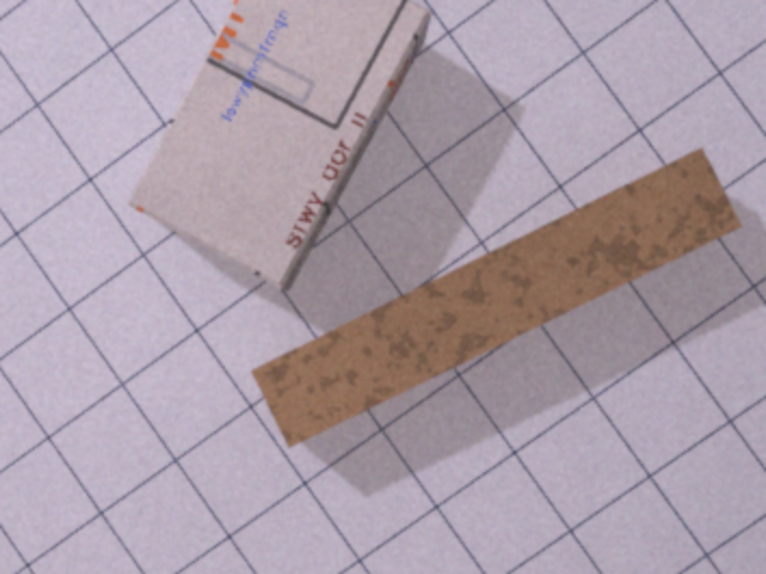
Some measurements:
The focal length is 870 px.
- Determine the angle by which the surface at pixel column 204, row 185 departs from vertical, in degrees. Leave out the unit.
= 90
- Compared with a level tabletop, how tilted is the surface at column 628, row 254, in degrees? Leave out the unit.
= 0
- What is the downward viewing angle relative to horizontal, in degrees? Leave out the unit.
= 87
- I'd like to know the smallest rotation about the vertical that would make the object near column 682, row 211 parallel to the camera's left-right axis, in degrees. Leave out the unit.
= 26
